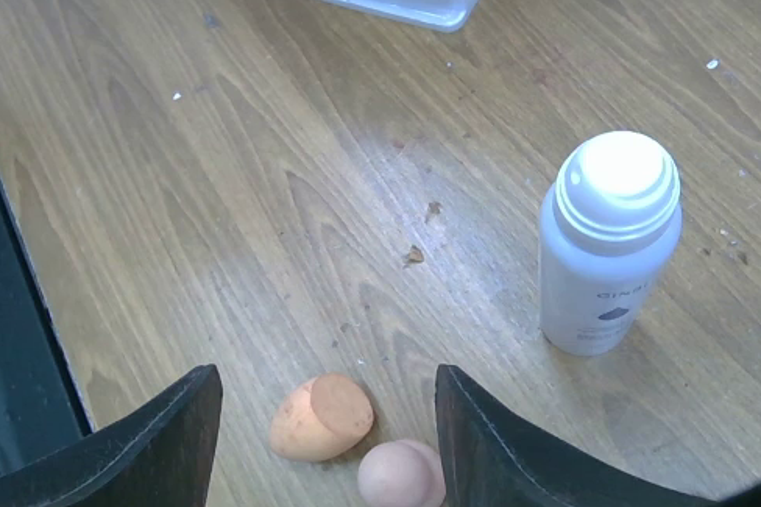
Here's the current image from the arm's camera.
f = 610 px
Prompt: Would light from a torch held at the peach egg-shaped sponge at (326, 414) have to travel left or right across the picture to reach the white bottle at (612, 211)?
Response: Right.

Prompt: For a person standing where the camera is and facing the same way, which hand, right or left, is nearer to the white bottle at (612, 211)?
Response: Right.

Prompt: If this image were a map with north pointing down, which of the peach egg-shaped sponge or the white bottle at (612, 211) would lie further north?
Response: The peach egg-shaped sponge.

